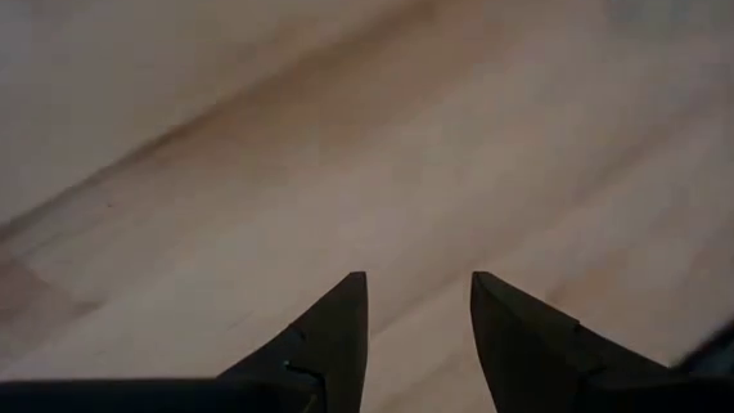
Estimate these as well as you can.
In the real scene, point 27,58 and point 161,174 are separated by 54 millimeters, point to point.
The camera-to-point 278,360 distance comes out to 62 millimeters.
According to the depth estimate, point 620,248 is 261 millimeters from the camera.
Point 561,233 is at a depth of 242 millimeters.
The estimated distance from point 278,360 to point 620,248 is 267 millimeters.
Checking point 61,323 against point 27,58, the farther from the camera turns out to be point 61,323.
